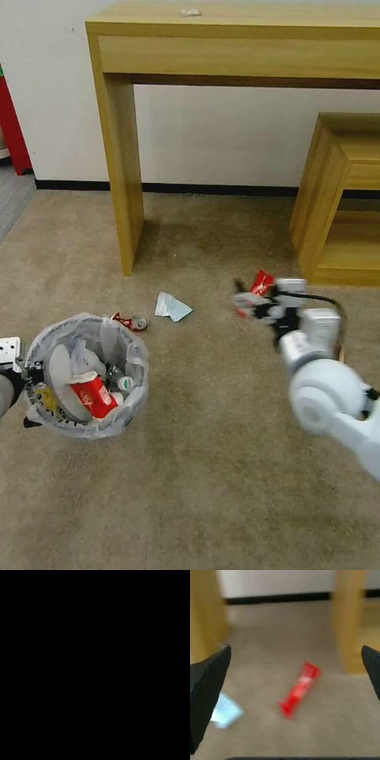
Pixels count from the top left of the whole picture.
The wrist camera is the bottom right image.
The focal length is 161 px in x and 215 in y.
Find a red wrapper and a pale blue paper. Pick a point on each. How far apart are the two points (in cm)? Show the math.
Red wrapper: pixel (299, 688), depth: about 62.2 cm
Pale blue paper: pixel (225, 710), depth: about 60.0 cm
Difference in the image plane: about 28.6 cm
Depth difference = 62.2 - 60.0 = 2.2 cm
Straight-line distance = sqrt(difference in the image plane^2 + depth difference^2) = sqrt(28.6^2 + 2.2^2) = 28.7 cm
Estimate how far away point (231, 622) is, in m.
1.102
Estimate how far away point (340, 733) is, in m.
0.522
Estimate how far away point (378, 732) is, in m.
0.510
